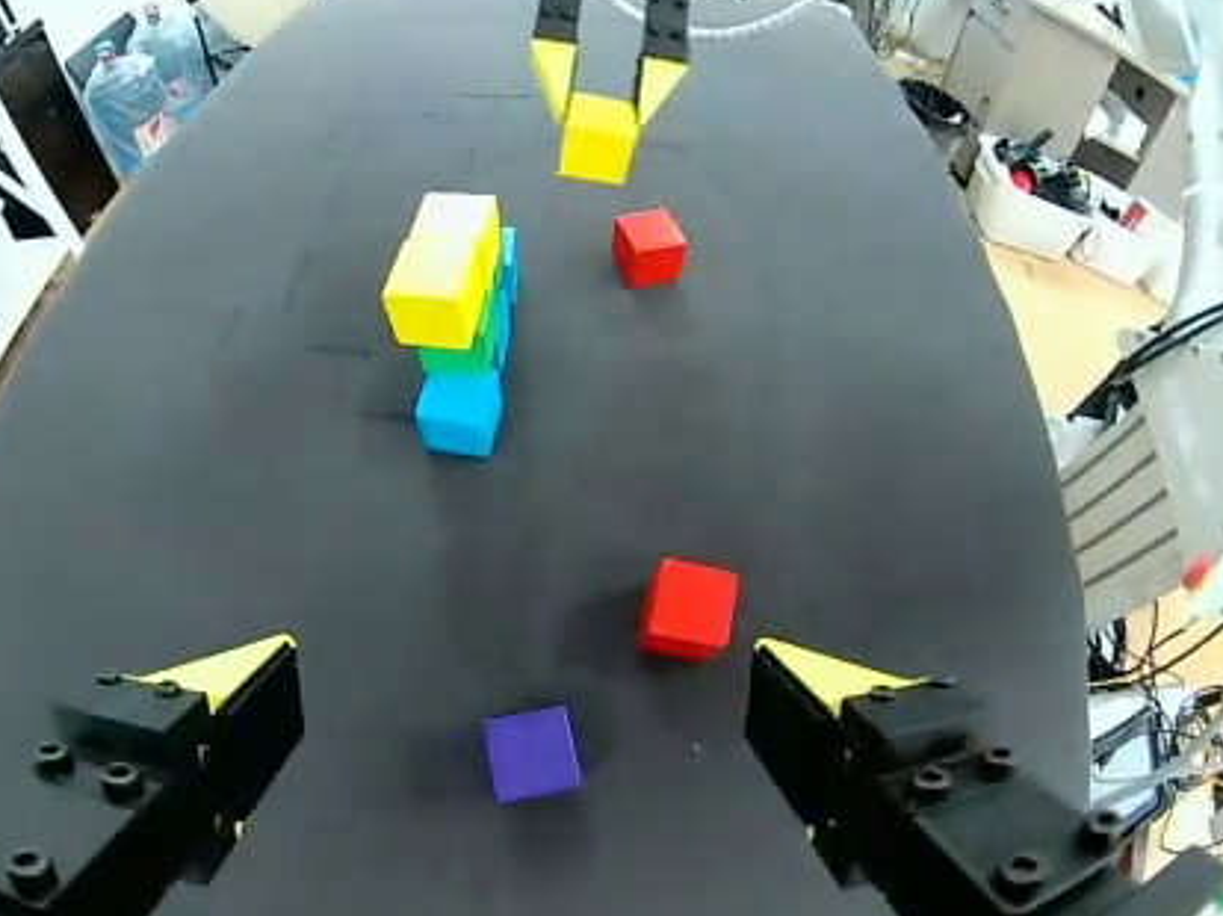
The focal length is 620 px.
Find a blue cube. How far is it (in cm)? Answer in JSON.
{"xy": [456, 409], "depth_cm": 26.4}
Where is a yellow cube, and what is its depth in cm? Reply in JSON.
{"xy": [601, 125], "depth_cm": 25.1}
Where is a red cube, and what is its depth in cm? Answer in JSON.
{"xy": [692, 598], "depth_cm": 21.8}
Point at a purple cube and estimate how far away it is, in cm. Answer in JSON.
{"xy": [530, 746], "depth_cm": 19.2}
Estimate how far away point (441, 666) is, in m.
0.236
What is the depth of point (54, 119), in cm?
135.1
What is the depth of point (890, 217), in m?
0.373
